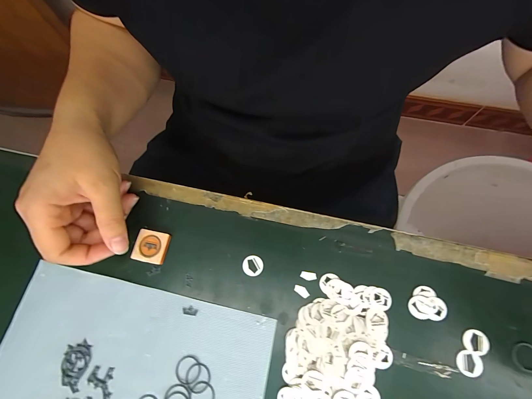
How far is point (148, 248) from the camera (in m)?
0.235
